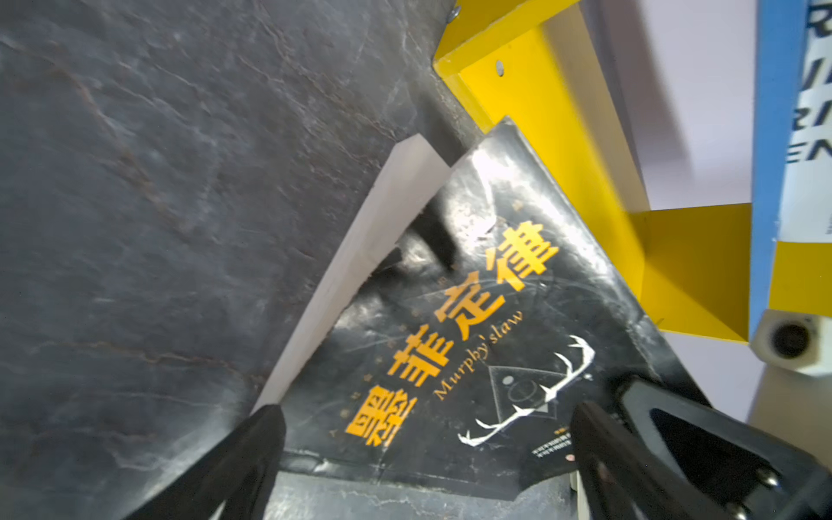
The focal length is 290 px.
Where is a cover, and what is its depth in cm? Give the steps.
Pixel: (495, 326)
Endpoints: (299, 471), (608, 258)
Span in pixels = √((608 − 299)² + (471 − 258)²) = 375 px
Real span ≈ 16.2 cm
Distance = focal length × real span / span in pixels = 290 × 16.2 / 375 = 12.5 cm
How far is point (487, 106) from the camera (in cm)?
19.6
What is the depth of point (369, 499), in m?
0.152
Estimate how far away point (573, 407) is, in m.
0.172
